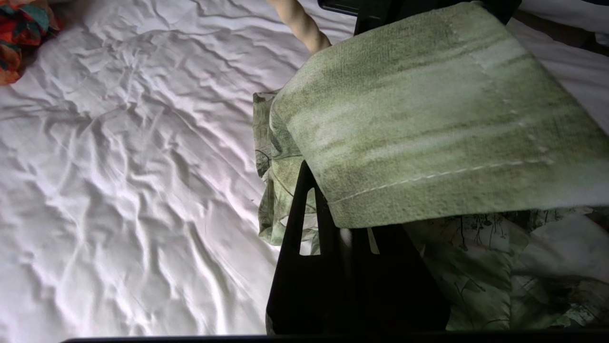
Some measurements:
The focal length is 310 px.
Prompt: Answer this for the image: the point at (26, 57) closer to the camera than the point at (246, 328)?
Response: No.

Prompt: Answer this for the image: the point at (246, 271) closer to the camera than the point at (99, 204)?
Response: Yes.

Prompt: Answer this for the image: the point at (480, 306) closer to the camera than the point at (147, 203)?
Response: Yes.

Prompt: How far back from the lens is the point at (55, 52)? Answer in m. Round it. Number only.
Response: 0.63

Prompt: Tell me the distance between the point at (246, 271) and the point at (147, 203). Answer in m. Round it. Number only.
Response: 0.19

